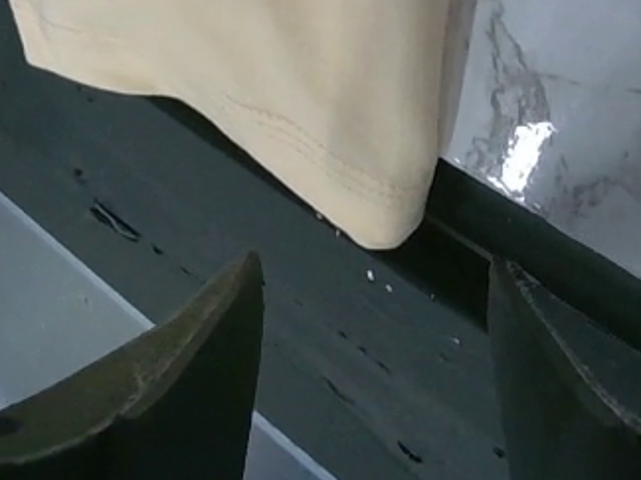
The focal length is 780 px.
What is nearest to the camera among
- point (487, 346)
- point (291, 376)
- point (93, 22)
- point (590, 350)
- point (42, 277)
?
point (590, 350)

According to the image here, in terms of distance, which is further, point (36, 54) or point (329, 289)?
point (36, 54)

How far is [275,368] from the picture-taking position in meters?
0.25

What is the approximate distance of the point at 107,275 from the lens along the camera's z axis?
30.9cm

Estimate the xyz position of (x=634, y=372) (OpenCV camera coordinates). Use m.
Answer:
(0.036, 0.015, 0.089)

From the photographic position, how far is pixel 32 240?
351mm

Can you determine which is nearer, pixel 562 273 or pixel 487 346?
pixel 562 273

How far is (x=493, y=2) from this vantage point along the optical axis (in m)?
0.12

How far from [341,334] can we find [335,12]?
10.0 centimetres

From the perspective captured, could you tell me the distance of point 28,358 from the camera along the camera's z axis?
0.49 m

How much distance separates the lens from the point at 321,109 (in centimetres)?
15.9

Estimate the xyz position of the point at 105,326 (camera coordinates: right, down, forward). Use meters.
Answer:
(-0.092, 0.037, 0.349)

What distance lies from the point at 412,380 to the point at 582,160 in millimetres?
92

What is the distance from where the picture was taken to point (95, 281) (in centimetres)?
32.4

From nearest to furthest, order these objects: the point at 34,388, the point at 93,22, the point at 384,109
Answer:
the point at 384,109 → the point at 93,22 → the point at 34,388

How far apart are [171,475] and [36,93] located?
0.21 m

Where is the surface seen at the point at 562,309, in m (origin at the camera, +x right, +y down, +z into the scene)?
(0.036, 0.010, 0.113)

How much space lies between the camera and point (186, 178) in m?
0.23

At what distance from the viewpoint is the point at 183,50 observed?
0.18 metres

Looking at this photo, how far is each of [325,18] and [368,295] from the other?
77 millimetres

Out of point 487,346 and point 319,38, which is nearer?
point 319,38

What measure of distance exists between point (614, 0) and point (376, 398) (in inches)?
5.52
